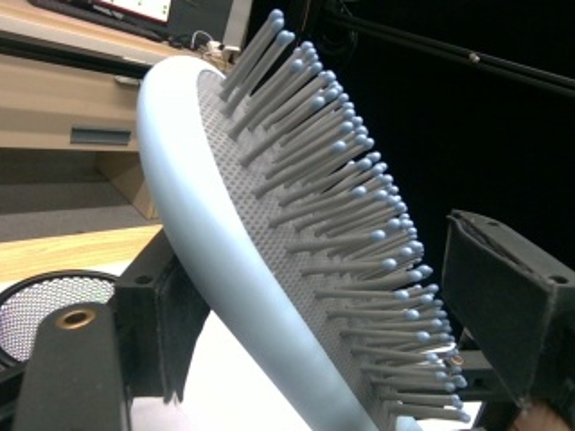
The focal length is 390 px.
Camera-to-spot at pixel (x=54, y=286) range in centimetres? 24.3 cm
I'd like to know how much farther the spot at pixel (x=511, y=166) is than the spot at pixel (x=302, y=367) from where the camera is. Use centimetres. 101.7 cm
what's the gap in depth from the spot at pixel (x=144, y=343) to the spot at pixel (x=419, y=115)
Use centimetres. 119.2 cm
Which is at a greater distance from the camera, the spot at pixel (x=49, y=126) or the spot at pixel (x=507, y=67)? the spot at pixel (x=49, y=126)
